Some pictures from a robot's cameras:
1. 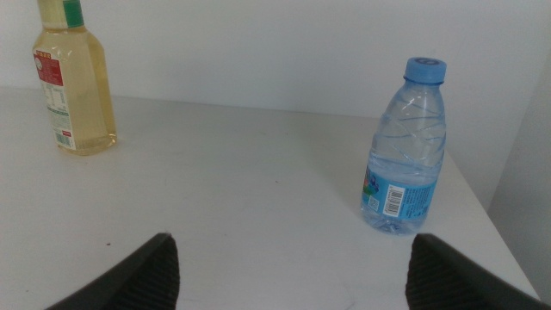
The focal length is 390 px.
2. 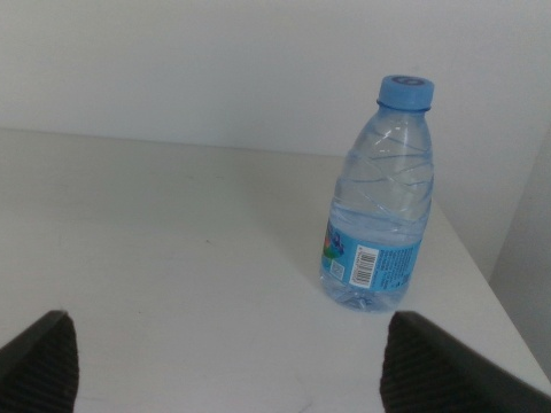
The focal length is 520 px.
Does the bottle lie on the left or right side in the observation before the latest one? left
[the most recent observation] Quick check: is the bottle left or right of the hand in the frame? right
